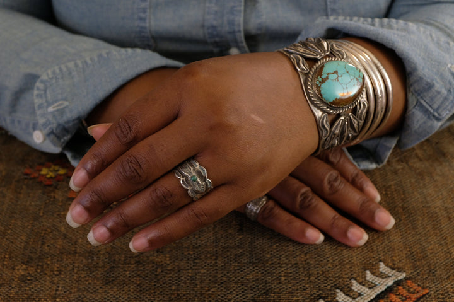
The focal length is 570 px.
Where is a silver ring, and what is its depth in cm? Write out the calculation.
Location: (193, 178)
Endpoints: (183, 162), (204, 194)
Size in pixels = √((204 - 183)² + (194 - 162)²) = 38 px
Real size ≈ 2.1 cm
Depth = focal length · real size / size in pixels = 570 · 2.1 / 38 = 31.5 cm
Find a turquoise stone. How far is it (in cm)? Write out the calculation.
Location: (338, 82)
Endpoints: (314, 77), (362, 87)
Size in pixels = √((362 - 314)² + (87 - 77)²) = 49 px
Real size ≈ 2.8 cm
Depth = focal length · real size / size in pixels = 570 · 2.8 / 49 = 32.6 cm
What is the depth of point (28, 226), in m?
0.367
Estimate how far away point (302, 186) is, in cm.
38.7
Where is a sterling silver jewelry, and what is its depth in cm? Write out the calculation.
Location: (342, 89)
Endpoints: (311, 38), (367, 136)
Size in pixels = √((367 - 311)² + (136 - 38)²) = 113 px
Real size ≈ 6.7 cm
Depth = focal length · real size / size in pixels = 570 · 6.7 / 113 = 33.8 cm
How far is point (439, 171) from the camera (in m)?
0.411
